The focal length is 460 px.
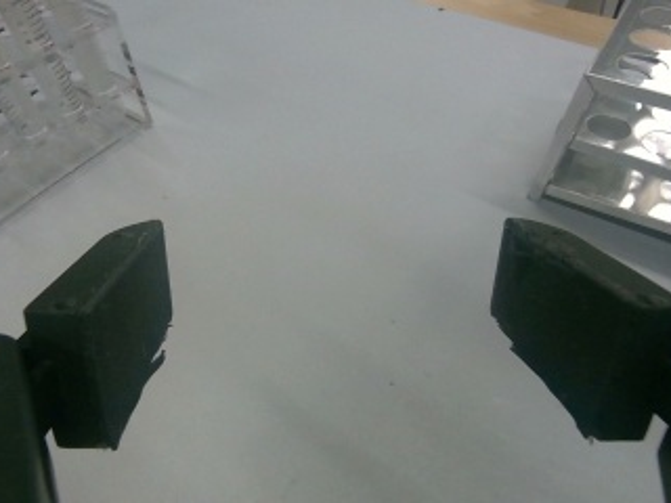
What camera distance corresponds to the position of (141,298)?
0.271ft

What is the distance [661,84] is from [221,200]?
0.202 meters

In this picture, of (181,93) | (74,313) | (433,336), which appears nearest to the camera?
(74,313)

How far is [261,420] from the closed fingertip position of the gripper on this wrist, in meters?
0.089

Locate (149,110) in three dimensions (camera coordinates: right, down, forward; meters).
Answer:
(-0.125, -0.095, 0.296)

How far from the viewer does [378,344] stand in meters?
0.196

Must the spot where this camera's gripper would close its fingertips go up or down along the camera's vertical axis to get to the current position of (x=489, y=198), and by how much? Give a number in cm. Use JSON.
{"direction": "up", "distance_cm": 3.7}

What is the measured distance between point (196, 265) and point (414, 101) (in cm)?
18.0

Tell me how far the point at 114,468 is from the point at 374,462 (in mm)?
96

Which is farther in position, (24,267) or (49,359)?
(24,267)

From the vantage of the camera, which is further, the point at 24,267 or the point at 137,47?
the point at 137,47

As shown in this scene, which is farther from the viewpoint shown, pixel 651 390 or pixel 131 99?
pixel 131 99

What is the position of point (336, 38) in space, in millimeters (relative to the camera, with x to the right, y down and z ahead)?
(0, -165, 354)

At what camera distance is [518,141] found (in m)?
0.280

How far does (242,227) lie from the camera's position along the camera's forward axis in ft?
0.770

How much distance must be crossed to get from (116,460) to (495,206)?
212 mm

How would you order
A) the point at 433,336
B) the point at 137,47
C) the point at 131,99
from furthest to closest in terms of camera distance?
1. the point at 137,47
2. the point at 131,99
3. the point at 433,336

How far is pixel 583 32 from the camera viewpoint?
0.400 meters

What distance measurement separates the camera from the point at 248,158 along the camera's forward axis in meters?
0.268

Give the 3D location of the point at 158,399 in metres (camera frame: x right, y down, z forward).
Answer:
(-0.071, 0.060, 0.177)

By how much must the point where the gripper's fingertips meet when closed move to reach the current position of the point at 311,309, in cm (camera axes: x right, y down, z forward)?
(-1.1, 1.7, 9.3)

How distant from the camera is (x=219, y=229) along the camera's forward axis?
0.233 m

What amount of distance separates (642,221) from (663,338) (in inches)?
7.06

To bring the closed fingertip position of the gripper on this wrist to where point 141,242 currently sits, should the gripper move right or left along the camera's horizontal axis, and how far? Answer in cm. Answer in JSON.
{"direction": "left", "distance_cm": 3.7}

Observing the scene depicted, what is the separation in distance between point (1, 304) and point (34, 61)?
0.120 m

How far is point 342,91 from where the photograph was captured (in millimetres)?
310

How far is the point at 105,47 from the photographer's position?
0.239 meters
